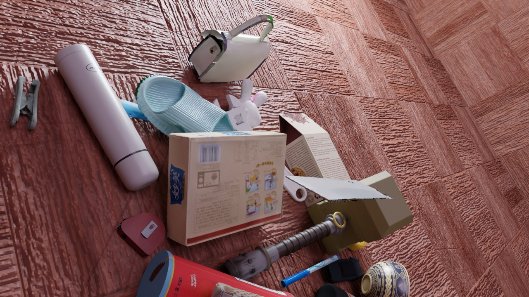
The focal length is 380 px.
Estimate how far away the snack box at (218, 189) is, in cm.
59.6
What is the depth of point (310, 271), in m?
0.68
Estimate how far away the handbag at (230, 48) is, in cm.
75.1
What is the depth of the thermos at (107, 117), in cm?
54.5
